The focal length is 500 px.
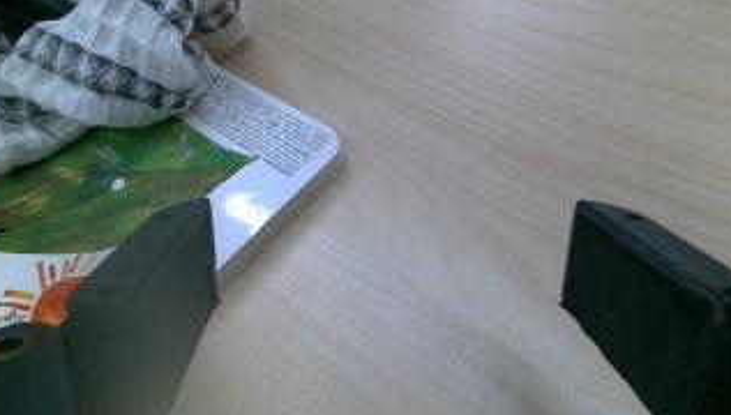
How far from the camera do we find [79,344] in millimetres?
62

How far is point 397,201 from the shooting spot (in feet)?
0.568

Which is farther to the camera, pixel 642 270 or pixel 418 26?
pixel 418 26

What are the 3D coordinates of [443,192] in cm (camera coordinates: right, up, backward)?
(2.7, 0.5, -17.3)

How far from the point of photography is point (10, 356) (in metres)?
0.057

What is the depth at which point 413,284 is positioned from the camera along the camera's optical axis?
0.508 ft

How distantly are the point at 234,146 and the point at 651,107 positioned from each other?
15.1 cm

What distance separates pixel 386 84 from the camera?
0.208 meters

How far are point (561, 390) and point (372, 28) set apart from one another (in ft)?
0.558

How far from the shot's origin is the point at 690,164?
166mm

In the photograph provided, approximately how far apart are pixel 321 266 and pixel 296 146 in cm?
4.5

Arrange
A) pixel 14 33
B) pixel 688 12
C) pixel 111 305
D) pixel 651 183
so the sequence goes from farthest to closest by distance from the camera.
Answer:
pixel 688 12 → pixel 14 33 → pixel 651 183 → pixel 111 305

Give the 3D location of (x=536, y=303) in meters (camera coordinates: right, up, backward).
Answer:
(0.049, -0.027, -0.146)

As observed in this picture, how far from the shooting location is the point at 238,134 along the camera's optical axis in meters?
0.185

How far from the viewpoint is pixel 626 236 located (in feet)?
0.279

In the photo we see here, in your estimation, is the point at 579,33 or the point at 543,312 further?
the point at 579,33

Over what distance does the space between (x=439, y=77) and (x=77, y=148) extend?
0.486 ft

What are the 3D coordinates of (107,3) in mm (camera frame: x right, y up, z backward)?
(-90, 71, -169)

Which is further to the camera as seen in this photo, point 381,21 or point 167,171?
point 381,21

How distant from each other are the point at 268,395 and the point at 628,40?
19.0 cm

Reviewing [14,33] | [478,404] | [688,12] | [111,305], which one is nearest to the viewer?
[111,305]

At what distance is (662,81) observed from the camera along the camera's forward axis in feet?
0.617

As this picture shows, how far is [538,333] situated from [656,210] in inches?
2.23
